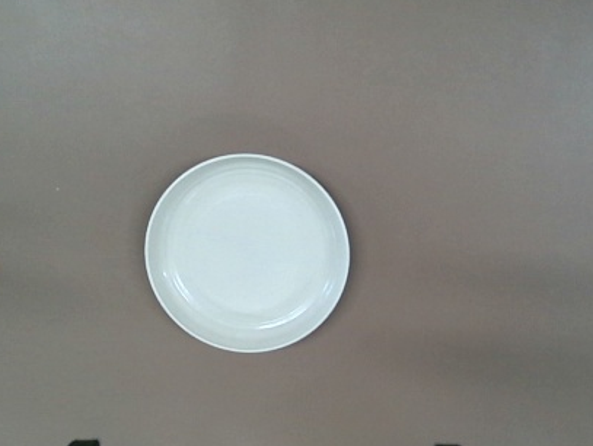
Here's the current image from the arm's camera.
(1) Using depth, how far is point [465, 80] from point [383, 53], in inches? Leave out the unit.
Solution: 3.2
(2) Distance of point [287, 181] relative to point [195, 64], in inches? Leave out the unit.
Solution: 5.5
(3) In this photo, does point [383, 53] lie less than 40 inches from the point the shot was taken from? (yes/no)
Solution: Yes.
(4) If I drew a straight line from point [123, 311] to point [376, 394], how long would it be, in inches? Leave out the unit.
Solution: 11.2
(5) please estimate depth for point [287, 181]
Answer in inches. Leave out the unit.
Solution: 21.6
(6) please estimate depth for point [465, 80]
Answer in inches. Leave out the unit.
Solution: 21.0
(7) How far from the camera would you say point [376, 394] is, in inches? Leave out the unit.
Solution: 23.5
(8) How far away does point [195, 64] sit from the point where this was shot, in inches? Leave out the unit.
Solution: 21.3
